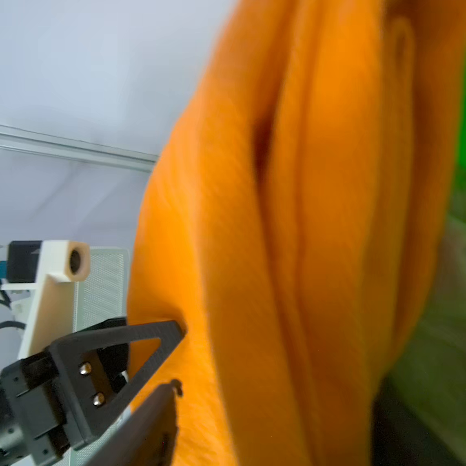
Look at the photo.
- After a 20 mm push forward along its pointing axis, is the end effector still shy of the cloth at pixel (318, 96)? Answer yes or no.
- No
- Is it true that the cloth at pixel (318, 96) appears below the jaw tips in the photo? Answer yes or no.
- No
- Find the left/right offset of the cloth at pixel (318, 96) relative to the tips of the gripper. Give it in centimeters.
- Right: 1.1 cm
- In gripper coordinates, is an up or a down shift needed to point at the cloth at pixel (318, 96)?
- Up
